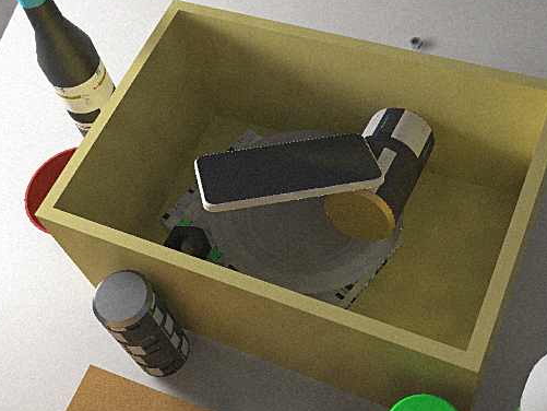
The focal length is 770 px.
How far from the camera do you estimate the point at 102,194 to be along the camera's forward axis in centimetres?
72.0

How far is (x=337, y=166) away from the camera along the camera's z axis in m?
0.670

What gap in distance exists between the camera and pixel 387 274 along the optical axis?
758mm

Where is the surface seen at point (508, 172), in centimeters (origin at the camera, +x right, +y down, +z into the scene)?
(22.7, -3.2, 75.4)

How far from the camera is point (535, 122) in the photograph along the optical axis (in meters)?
0.677

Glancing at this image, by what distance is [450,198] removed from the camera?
2.596 feet

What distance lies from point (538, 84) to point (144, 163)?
1.239ft

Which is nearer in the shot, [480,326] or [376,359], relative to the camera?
[480,326]

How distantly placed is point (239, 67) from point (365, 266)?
0.801ft

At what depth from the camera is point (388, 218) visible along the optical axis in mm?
667

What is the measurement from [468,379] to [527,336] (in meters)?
0.187

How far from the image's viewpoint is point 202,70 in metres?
0.828

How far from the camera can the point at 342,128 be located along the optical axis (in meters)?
0.810

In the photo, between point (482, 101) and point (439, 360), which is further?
point (482, 101)

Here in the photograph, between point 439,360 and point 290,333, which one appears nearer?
point 439,360

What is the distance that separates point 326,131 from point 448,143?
0.407 feet

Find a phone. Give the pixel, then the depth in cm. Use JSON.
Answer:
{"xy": [286, 172], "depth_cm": 66.6}

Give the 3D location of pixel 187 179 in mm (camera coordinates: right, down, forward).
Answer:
(-96, -28, 854)
